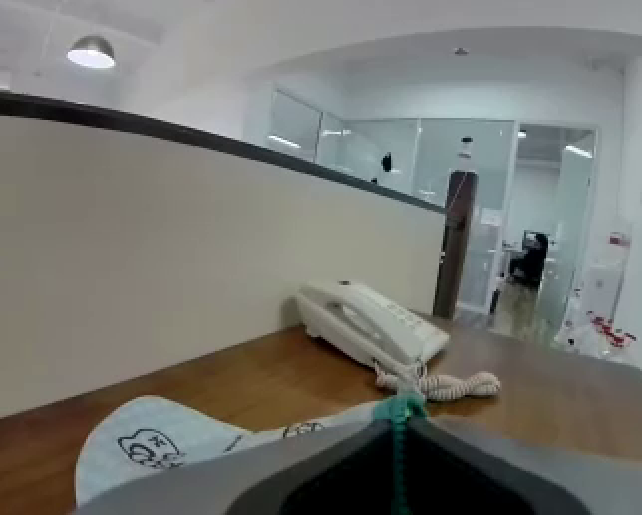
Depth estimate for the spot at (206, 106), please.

339.0 centimeters.

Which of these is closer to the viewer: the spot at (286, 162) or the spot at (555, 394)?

The spot at (555, 394).

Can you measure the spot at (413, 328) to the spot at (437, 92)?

394.5 centimeters.

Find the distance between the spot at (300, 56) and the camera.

239.4 centimeters.

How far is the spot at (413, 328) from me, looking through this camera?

44.3 centimeters.

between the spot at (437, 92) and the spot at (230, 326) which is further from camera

The spot at (437, 92).

